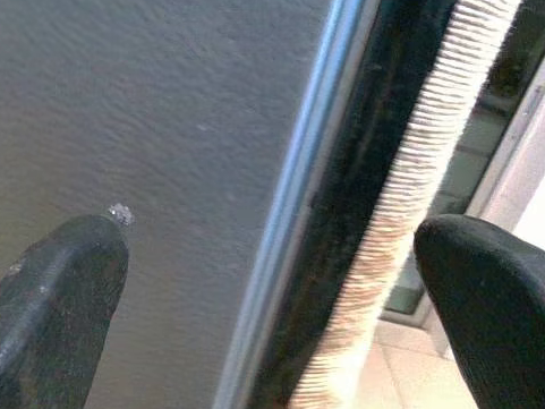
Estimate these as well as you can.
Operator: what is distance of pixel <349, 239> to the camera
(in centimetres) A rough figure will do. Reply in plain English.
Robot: Roughly 12 cm from the viewpoint.
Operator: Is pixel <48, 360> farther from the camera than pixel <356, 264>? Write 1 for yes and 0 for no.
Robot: 0
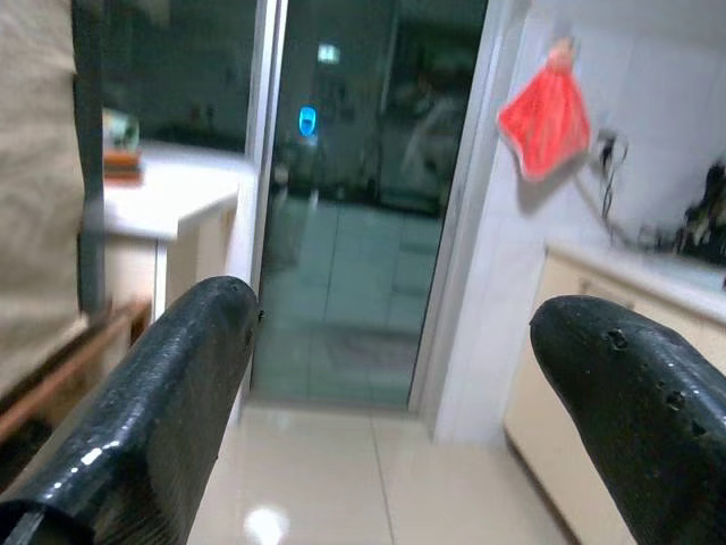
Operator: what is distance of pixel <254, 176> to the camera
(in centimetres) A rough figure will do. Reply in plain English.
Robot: Roughly 120 cm from the viewpoint.
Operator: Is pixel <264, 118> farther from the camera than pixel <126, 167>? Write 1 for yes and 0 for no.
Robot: 1
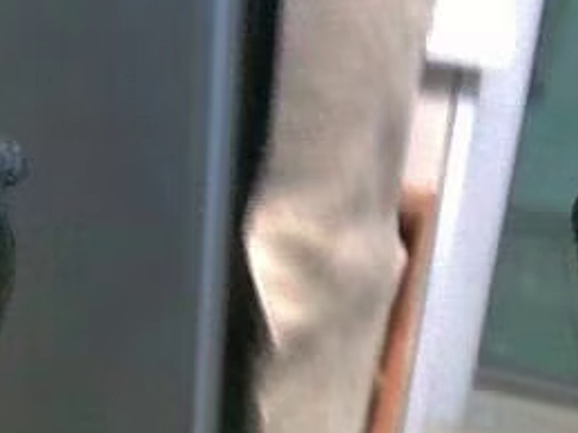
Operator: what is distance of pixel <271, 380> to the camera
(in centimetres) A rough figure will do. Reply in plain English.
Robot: Roughly 27 cm from the viewpoint.
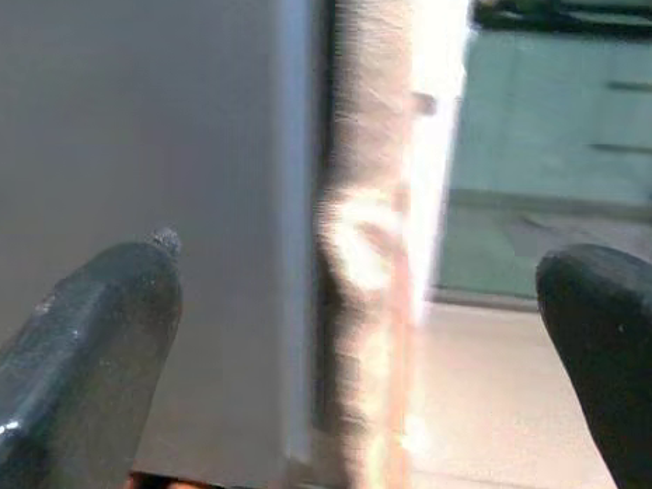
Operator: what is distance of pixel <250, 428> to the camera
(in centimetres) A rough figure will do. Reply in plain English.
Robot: Roughly 27 cm from the viewpoint.
